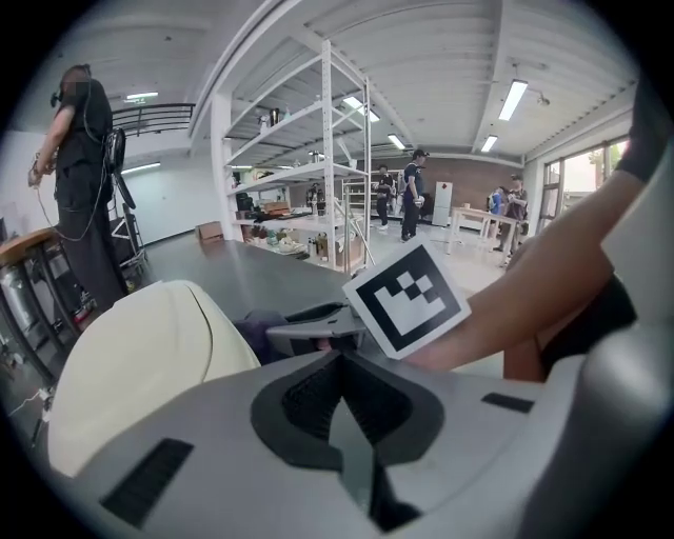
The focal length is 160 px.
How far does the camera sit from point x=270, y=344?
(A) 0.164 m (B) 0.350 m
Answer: A
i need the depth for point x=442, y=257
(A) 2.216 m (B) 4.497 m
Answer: A
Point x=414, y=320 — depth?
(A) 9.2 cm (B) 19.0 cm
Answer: A
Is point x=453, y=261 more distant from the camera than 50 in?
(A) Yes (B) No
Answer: A
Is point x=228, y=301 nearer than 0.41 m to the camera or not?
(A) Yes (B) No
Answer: B
